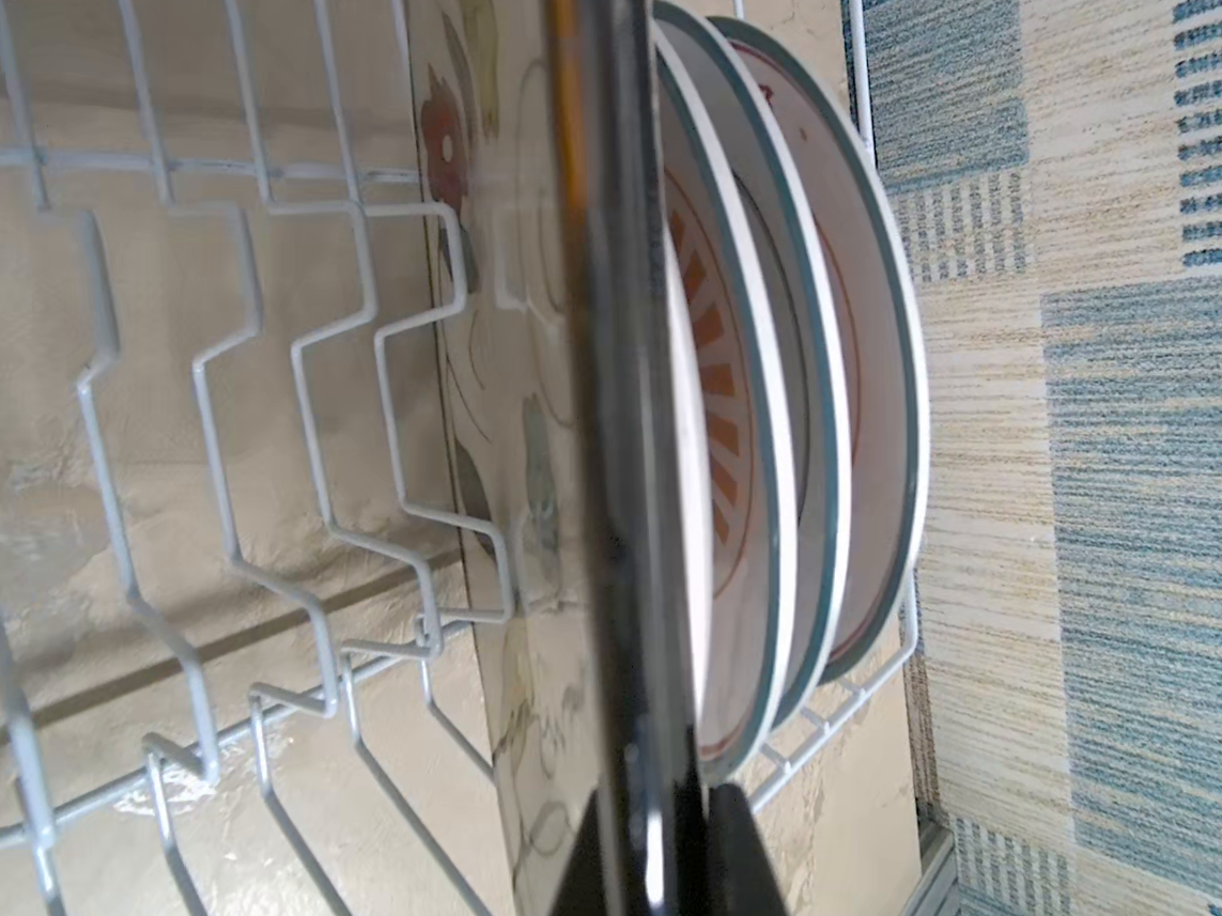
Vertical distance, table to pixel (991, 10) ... 7.8 cm
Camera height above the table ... 25.3 cm
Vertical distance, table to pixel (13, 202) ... 0.0 cm
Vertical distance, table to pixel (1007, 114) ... 8.4 cm
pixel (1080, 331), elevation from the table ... 12.4 cm
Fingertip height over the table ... 19.0 cm
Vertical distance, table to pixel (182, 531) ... 0.0 cm
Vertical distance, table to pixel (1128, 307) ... 15.3 cm
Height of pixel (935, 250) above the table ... 2.5 cm
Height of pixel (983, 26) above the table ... 7.2 cm
